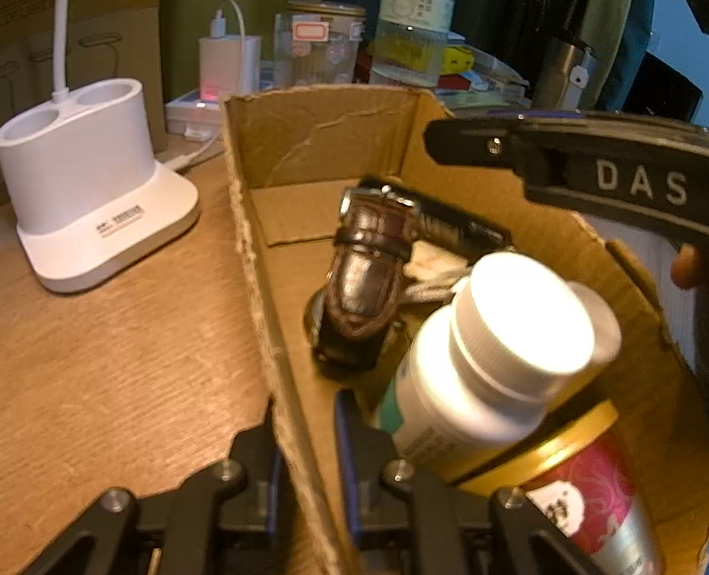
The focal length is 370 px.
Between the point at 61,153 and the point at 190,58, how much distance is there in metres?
0.242

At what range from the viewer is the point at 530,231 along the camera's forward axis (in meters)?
0.155

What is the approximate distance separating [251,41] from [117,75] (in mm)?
101

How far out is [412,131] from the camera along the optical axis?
0.219 meters

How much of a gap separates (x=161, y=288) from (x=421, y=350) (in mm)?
123

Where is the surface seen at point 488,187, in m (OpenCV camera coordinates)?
(0.070, -0.052, 0.175)

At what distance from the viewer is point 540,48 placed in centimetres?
85.8

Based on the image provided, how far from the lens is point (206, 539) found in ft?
0.166

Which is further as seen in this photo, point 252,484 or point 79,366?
point 79,366

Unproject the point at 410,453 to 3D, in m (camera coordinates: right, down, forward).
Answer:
(0.017, 0.048, 0.097)

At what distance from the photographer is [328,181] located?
22.7 cm

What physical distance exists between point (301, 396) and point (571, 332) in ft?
0.314

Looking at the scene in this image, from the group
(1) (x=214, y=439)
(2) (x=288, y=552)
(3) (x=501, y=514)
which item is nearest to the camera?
(3) (x=501, y=514)

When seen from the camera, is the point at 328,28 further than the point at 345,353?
Yes

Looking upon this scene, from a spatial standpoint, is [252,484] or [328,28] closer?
[252,484]

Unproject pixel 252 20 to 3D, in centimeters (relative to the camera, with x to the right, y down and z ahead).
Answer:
(-9.8, -29.3, 30.4)

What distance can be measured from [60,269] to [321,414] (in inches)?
5.46

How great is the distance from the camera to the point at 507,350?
66 mm

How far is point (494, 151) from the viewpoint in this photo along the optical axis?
10.8cm

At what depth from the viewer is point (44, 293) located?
13.2cm

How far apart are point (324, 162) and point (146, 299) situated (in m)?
0.133

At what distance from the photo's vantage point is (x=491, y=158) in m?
0.111

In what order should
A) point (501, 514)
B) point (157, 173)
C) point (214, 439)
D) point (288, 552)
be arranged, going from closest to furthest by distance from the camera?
point (501, 514)
point (288, 552)
point (214, 439)
point (157, 173)
